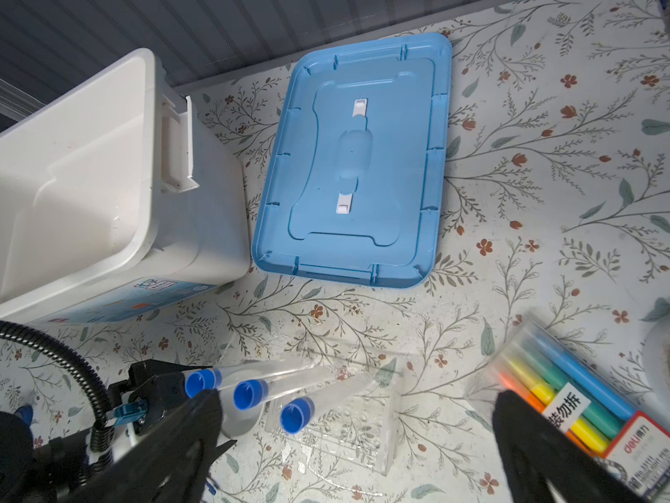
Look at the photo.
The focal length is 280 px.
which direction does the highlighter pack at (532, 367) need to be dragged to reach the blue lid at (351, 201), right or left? Left.
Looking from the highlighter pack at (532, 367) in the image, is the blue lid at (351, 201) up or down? Up.
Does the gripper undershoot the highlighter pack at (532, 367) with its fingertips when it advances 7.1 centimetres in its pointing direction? Yes.
